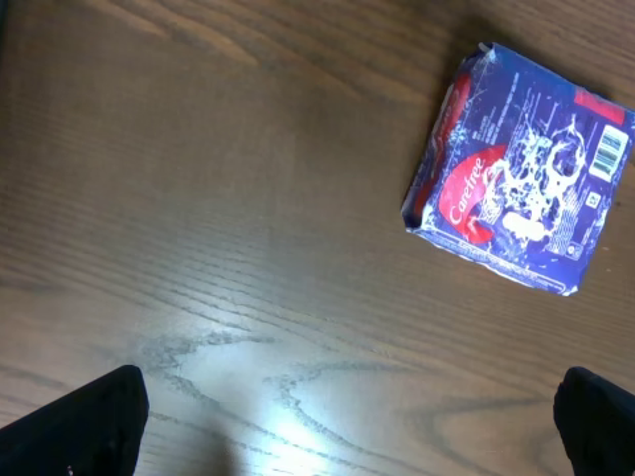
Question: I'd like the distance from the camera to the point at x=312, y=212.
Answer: 30.8 cm

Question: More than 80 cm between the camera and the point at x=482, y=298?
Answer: no

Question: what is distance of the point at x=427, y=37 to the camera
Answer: 29.9 cm

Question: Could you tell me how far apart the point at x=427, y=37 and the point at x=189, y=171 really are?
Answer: 19.2 cm

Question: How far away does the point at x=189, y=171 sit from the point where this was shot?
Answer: 30.2 cm

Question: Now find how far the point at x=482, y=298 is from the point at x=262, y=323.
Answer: 16.6 cm

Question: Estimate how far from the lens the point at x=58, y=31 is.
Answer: 28.9 cm

